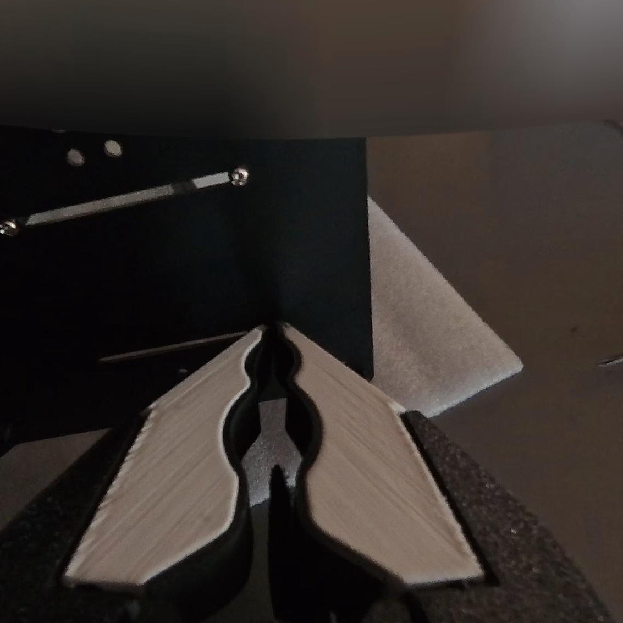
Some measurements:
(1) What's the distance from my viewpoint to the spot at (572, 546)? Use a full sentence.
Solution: Along the camera's viewing axis, the spot at (572, 546) is 13.7 cm out.
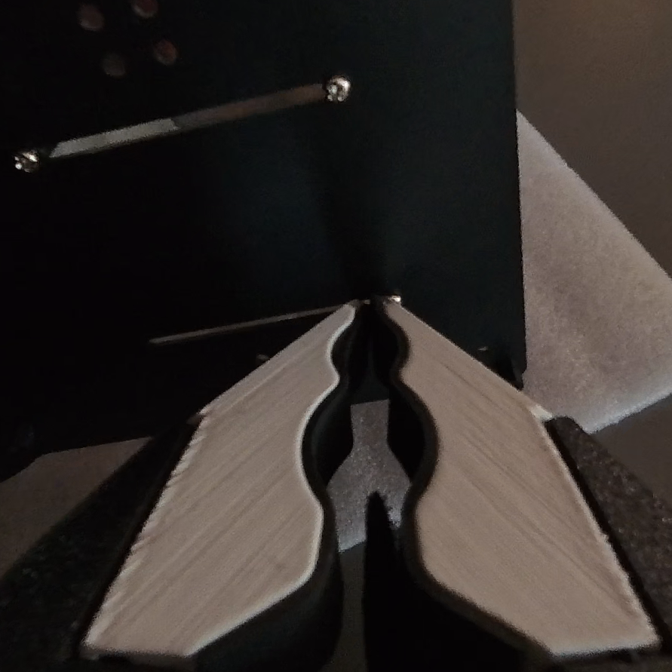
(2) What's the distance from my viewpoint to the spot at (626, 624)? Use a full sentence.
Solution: Along the camera's viewing axis, the spot at (626, 624) is 6.2 cm out.
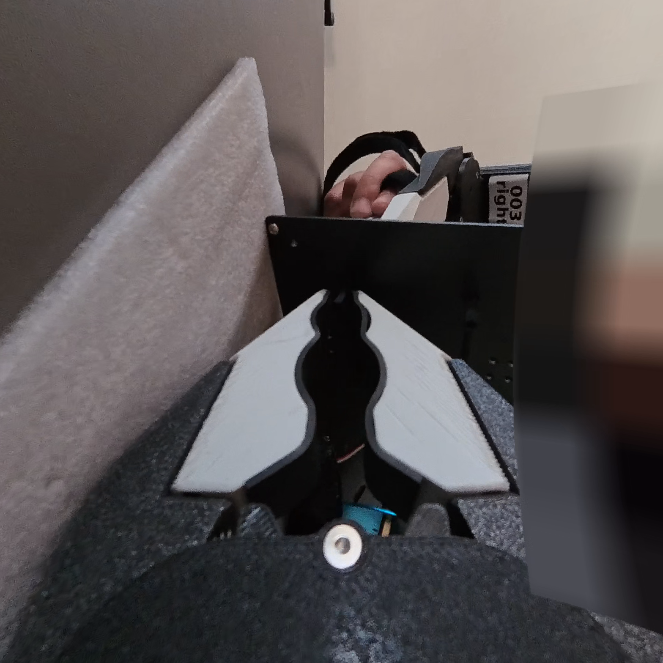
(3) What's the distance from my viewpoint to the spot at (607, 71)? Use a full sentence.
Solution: Along the camera's viewing axis, the spot at (607, 71) is 109.8 cm out.
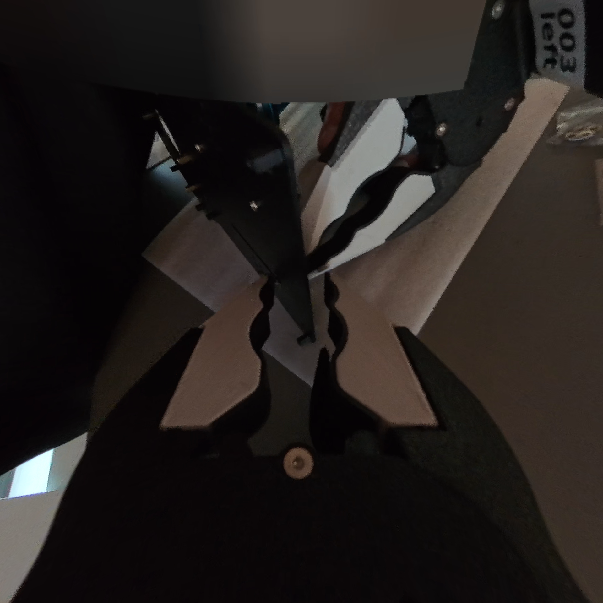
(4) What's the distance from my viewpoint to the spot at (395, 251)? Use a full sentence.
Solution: Along the camera's viewing axis, the spot at (395, 251) is 18.4 cm out.
